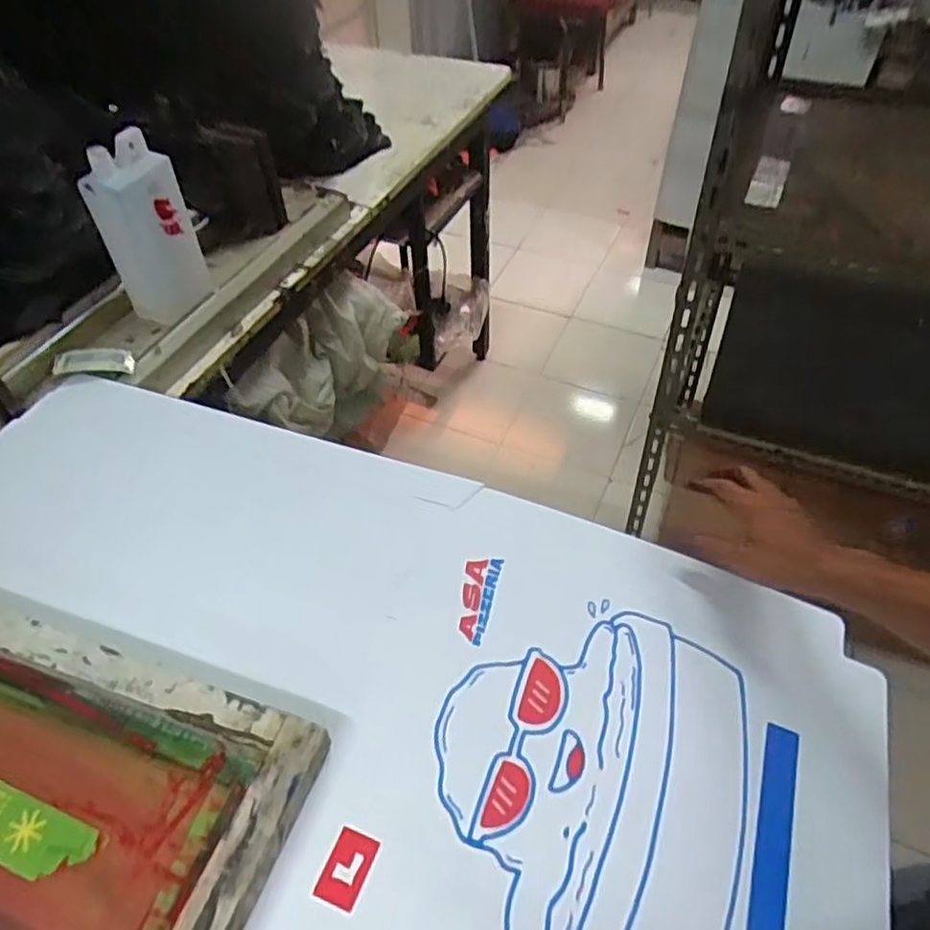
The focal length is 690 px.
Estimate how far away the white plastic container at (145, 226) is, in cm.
83.6
